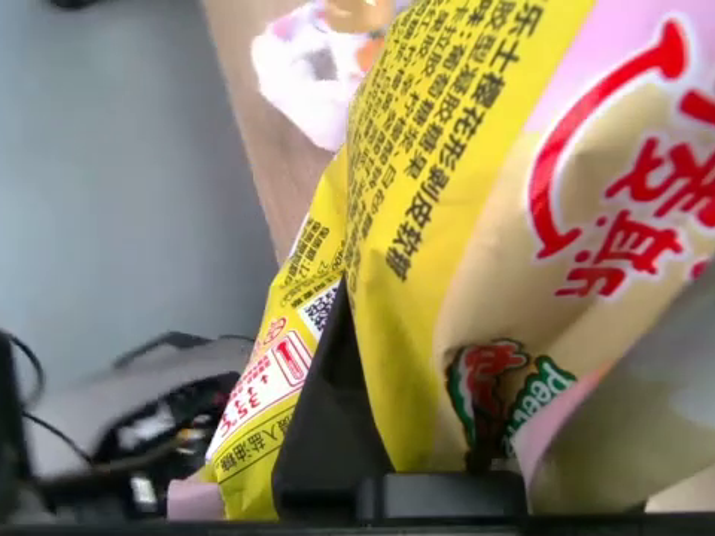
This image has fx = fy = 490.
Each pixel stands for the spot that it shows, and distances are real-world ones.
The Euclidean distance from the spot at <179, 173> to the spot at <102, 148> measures 0.3 m.
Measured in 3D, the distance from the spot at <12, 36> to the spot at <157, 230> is 1.1 m.
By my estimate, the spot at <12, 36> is 1.8 m from the camera.
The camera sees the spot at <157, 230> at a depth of 1.4 m.
